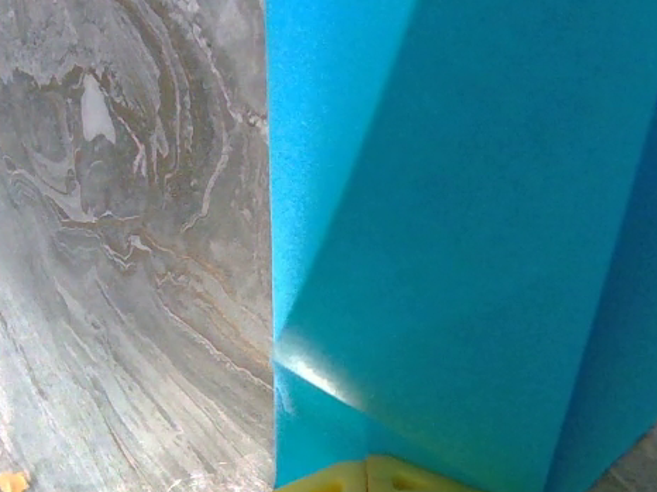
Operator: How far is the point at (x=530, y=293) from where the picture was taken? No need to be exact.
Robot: about 6 cm
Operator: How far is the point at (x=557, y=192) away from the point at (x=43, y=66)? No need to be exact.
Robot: about 17 cm
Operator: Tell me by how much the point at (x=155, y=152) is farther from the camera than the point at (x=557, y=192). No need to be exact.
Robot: about 7 cm
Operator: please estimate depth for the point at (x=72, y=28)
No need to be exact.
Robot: about 15 cm
